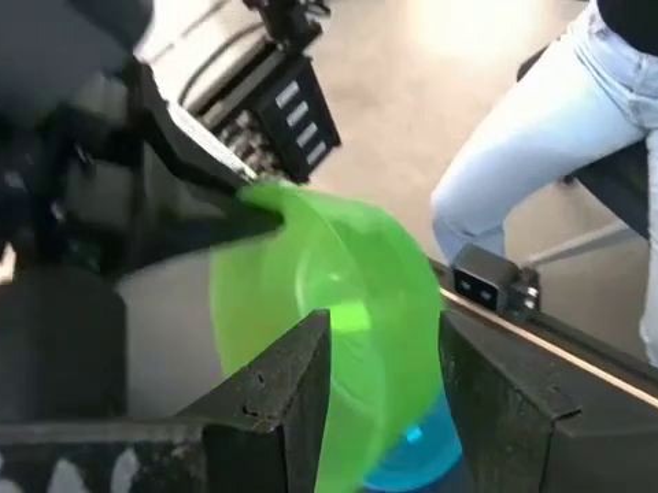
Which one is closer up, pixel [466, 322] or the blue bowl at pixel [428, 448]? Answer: Pixel [466, 322], it seems.
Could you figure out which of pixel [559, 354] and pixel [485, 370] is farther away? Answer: It's pixel [559, 354].
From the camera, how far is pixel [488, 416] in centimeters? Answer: 7.6 cm, roughly.
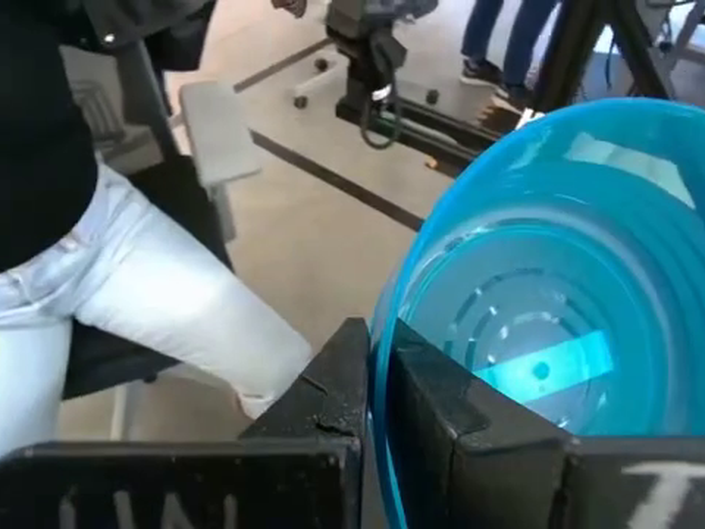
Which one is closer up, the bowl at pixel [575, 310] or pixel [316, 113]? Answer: The bowl at pixel [575, 310], it seems.
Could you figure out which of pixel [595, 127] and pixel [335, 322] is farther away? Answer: It's pixel [335, 322].
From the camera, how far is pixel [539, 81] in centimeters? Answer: 48.5 cm, roughly.
